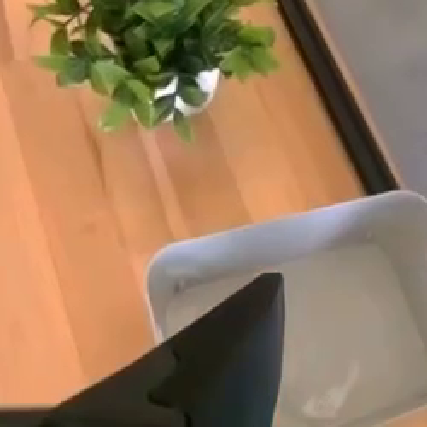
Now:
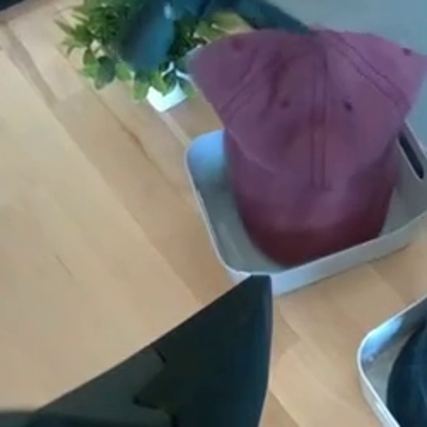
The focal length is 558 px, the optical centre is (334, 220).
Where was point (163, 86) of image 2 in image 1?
[151, 114]
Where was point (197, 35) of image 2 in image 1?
[223, 55]
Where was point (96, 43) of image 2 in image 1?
[78, 19]
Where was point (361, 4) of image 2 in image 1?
[415, 22]
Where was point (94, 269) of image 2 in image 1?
out of view
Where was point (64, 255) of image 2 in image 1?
out of view
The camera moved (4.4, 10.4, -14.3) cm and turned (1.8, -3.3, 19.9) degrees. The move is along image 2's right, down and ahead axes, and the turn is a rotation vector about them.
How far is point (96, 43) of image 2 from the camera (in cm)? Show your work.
Same point in image 1: (78, 19)
Lens distortion: small
Corrected for the turn = (78, 19) rotated by (-1.8, 3.3, -19.9) degrees = (70, 133)
Disparity in y = 133 − 43 = 90 px
Pixels from centre = 133 − 220 = -87 px
Depth = (focal length × move down − pixels from centre × move ahead) / disparity = (558 × 10.4 − (-87) × (-14.3)) / 90 = (5803.2 − 1244.1) / 90 = 4559.1 / 90 = 50.7 cm
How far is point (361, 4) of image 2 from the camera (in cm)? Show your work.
Same point in image 1: (415, 22)
Lens distortion: small
Corrected for the turn = (415, 22) rotated by (-1.8, 3.3, -19.9) degrees = (377, 19)
Disparity in x = 377 − 361 = 16 px
Pixels from centre = 377 − 334 = 43 px
Depth = (focal length × move right − pixels from centre × move ahead) / disparity = (558 × 4.4 − 43 × (-14.3)) / 16 = (2455.2 − (-614.9)) / 16 = 3070.1 / 16 = 191.9 cm
